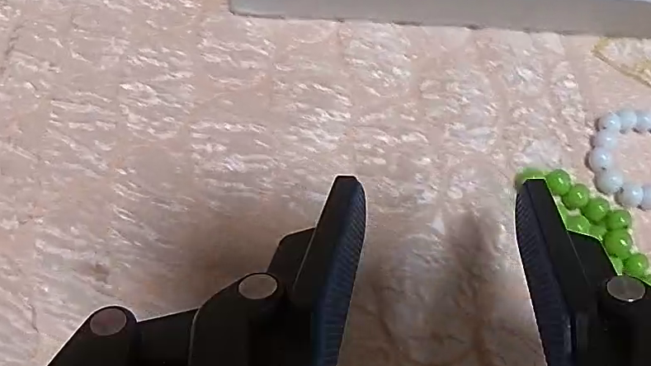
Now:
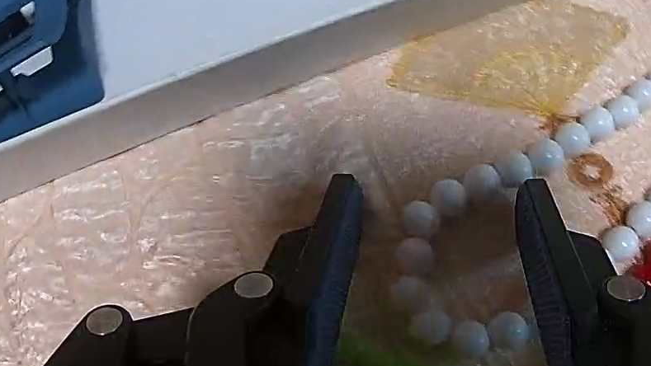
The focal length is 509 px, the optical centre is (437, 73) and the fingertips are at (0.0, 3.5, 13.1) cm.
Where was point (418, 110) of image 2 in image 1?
[607, 72]
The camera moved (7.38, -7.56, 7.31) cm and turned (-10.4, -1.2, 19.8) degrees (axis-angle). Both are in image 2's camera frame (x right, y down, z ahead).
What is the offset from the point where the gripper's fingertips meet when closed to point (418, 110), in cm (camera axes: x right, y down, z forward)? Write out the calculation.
In image 1: (607, 72)
Lens distortion: small
Without the rotation = (607, 72) rotated by (10.4, 1.2, -19.8) degrees = (597, -82)
Disparity in y = -82 − 110 = -192 px
Pixels from centre = -82 − 73 = -155 px
Depth = (focal length × move down − pixels from centre × move ahead) / disparity = (509 × (-7.56) − (-155) × 7.31) / (-192) = (-3848.04 − (-1133.05)) / (-192) = -2714.99 / (-192) = 14.1 cm
Right of the camera = (x − centre x) × depth / focal length = (418 − 437) × 14.1 / 509 = -0.5 cm
Down from the camera = (y − centre y) × depth / focal length = (110 − 73) × 14.1 / 509 = 1.0 cm
Offset = (right, down, depth) − fingertips = (-0.5, 1.0, 14.1) − (0.0, 3.5, 13.1) = (-0.5, -2.5, 1.0) cm
Would closing now pinch that exact spot? no
